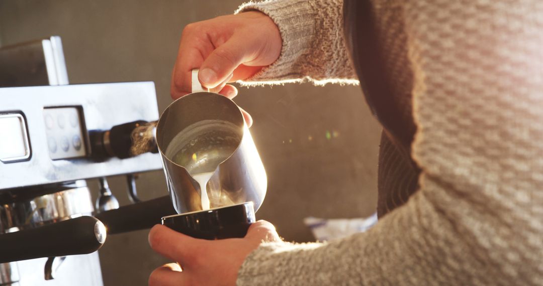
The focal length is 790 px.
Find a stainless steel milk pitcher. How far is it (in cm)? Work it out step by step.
Pixel: (209, 153)
Endpoints: (192, 72), (232, 204)
Size in the image = √((232 − 192)² + (204 − 72)²) = 138 px
True size ≈ 15.2 cm
Depth = focal length × true size / size in the image = 790 × 15.2 / 138 = 87.0 cm
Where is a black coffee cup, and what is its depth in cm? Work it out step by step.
Pixel: (214, 222)
Endpoints: (163, 224), (254, 219)
Size in the image = √((254 − 163)² + (224 − 219)²) = 91 px
True size ≈ 8.4 cm
Depth = focal length × true size / size in the image = 790 × 8.4 / 91 = 72.9 cm
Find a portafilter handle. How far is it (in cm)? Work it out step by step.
Pixel: (137, 216)
Endpoints: (103, 224), (172, 206)
Size in the image = √((172 − 103)² + (224 − 206)²) = 71 px
True size ≈ 7.8 cm
Depth = focal length × true size / size in the image = 790 × 7.8 / 71 = 86.8 cm
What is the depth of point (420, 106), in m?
0.608
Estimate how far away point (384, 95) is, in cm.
71.7
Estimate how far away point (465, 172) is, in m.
0.587
